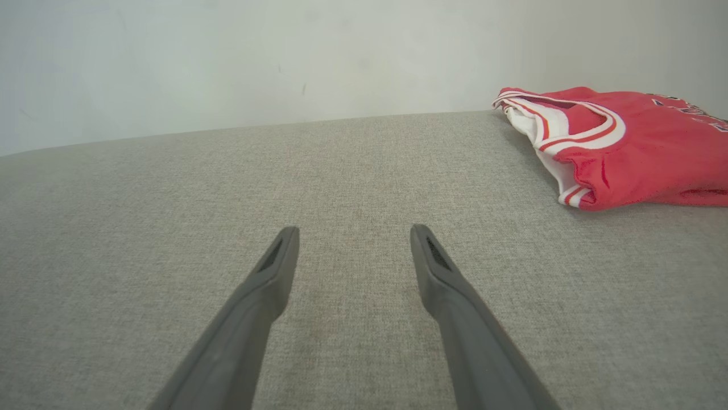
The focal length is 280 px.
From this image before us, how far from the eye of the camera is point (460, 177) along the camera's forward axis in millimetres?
207

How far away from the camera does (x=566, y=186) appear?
177mm

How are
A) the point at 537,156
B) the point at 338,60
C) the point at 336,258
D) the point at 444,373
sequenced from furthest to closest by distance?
1. the point at 338,60
2. the point at 537,156
3. the point at 336,258
4. the point at 444,373

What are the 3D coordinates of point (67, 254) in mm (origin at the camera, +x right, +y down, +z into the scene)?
(-197, 19, 177)

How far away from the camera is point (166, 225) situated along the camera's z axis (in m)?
0.190

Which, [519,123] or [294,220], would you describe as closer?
[294,220]

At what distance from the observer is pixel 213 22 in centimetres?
41.6

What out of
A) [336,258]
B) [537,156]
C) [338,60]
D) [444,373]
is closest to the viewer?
[444,373]

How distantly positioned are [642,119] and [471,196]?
16.4 centimetres

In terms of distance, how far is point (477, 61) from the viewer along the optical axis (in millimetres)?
430

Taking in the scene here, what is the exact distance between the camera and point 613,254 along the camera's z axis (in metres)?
0.147

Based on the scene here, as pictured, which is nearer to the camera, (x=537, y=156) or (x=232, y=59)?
(x=537, y=156)

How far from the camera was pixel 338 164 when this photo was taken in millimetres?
234

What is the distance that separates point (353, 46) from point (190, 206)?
1.194 feet

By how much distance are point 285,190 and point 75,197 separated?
7.51 inches

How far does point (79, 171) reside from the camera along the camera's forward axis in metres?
0.272

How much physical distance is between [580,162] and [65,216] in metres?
0.373

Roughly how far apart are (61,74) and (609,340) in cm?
80.4

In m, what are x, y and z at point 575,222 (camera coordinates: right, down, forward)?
(0.128, -0.002, 0.165)

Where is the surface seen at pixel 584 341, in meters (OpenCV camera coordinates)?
(0.095, 0.050, 0.116)

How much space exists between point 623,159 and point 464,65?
1.101ft

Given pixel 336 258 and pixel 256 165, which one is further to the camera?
pixel 256 165

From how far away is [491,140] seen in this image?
253 mm
